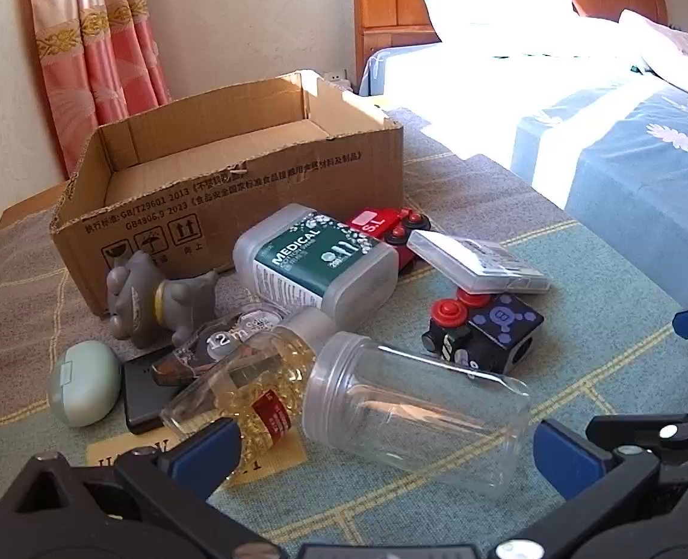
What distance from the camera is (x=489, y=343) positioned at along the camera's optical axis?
8.66 inches

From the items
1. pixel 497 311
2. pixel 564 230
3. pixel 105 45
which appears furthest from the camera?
pixel 105 45

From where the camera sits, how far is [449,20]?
126.9cm

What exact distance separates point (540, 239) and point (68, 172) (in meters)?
0.965

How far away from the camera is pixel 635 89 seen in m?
1.073

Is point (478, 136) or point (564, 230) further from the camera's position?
point (478, 136)

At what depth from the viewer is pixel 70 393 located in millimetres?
218

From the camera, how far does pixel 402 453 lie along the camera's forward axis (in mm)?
179

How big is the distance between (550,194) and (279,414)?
766 mm

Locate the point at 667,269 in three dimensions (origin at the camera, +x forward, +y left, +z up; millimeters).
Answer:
(561, -494, 25)

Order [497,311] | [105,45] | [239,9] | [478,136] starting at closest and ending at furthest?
[497,311] → [105,45] → [478,136] → [239,9]

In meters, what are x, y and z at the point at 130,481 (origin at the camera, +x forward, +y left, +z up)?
(0.077, 0.044, -0.040)

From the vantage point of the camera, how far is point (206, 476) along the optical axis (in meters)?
0.110

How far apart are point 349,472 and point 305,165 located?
7.72 inches

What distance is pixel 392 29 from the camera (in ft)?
4.342

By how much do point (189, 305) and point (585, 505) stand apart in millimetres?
224

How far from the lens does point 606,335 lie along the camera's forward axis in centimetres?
24.5

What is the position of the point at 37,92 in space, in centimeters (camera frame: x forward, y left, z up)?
(70.8, 64.1, 39.7)

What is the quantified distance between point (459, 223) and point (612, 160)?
0.523 m

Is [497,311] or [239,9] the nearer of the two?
[497,311]

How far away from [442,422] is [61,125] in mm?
981

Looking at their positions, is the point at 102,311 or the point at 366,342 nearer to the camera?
the point at 366,342

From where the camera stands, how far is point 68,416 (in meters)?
0.213
